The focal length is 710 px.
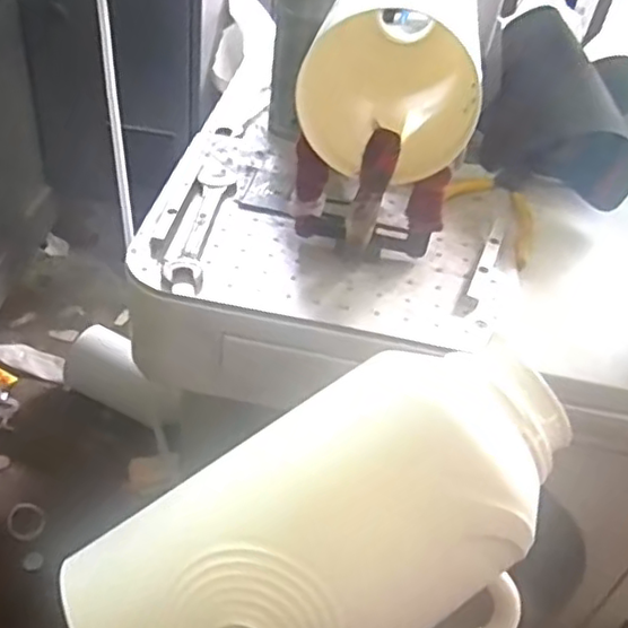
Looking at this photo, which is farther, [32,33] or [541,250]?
[32,33]

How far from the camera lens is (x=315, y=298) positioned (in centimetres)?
59.8

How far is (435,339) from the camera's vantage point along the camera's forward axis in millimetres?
583

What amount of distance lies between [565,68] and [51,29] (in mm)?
1009

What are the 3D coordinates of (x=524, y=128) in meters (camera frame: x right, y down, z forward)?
(0.235, -0.209, 0.801)

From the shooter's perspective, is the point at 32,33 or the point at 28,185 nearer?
the point at 32,33

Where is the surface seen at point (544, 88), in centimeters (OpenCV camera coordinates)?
(25.6, -25.1, 79.5)

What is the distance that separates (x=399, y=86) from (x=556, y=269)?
23.4 cm

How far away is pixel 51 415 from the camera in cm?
141.1

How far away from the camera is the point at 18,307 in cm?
159.2

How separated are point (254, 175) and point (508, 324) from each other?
300 mm

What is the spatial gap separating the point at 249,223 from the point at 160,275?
4.35 inches

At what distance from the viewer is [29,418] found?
1.39 metres

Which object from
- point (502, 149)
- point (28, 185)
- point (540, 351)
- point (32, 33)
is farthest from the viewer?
point (28, 185)

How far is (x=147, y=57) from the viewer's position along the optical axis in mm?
1326

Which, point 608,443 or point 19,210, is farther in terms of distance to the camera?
point 19,210

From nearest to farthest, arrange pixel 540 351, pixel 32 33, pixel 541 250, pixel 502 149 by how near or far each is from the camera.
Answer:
pixel 540 351, pixel 541 250, pixel 502 149, pixel 32 33

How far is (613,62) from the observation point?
2.631 feet

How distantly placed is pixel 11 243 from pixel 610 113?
4.151 feet

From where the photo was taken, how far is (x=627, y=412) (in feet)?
1.90

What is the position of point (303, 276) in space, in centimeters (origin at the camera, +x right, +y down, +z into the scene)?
(-1.0, -3.3, 61.7)

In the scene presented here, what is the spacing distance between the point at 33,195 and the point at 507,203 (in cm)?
117.6

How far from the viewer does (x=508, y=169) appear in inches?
31.71
